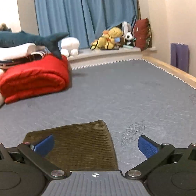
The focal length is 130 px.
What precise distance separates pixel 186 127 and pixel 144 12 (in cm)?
141.8

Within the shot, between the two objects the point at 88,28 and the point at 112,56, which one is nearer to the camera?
the point at 112,56

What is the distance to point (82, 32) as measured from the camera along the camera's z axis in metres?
1.779

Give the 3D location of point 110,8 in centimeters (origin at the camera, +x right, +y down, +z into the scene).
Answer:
(19.6, -138.6, 166.4)

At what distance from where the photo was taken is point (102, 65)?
133.3 cm

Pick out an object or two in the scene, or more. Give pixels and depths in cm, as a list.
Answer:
- pants (78,141): 38.5 cm

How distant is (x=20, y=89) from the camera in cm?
85.2

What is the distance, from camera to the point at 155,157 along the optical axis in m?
0.070

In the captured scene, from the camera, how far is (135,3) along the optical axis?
5.206 ft

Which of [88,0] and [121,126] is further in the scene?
[88,0]

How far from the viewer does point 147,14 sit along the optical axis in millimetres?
1202

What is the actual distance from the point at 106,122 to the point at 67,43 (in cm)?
110.1

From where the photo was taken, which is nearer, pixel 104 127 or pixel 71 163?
pixel 71 163

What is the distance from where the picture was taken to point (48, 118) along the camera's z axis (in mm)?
628

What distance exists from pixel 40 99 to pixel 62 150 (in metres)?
0.587

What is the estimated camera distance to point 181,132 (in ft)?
1.325

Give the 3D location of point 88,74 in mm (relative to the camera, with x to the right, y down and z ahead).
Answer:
(-87, -215, 1163)

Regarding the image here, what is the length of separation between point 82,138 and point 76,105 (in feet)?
1.086
